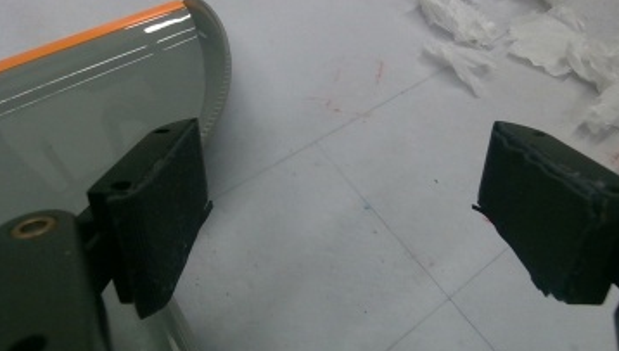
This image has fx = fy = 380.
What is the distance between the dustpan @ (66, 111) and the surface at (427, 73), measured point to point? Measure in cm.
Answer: 19.5cm
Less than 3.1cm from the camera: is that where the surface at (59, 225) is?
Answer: no
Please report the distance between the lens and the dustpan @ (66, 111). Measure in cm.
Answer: 19.7cm
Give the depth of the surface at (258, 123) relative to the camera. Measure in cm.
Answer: 19.4cm
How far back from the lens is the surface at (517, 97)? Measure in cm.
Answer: 20.1cm
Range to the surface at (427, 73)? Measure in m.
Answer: 0.211m
